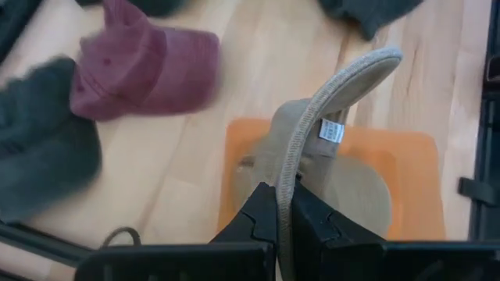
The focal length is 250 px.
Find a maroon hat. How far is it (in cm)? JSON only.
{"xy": [146, 71], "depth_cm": 33.3}
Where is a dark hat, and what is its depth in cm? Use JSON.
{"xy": [49, 140], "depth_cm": 31.6}
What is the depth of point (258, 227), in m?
0.065
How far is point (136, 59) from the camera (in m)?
0.324
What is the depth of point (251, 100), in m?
0.387
